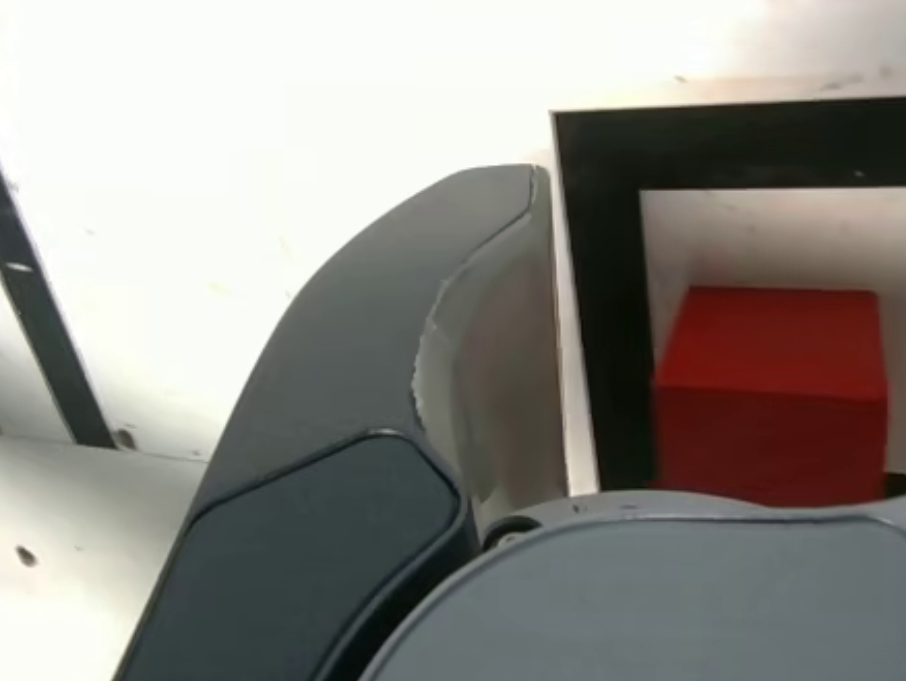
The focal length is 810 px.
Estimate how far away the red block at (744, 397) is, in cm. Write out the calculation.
Actual size ~ 4.0 cm
Edges: (654, 397), (886, 397)
Size in pixels = 886 - 654 = 232 px
Distance = focal length * actual size / size in pixels = 810 * 4.0 / 232 = 14.0 cm
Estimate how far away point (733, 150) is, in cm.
16.6
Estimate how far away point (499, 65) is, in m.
0.17
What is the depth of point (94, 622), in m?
0.33
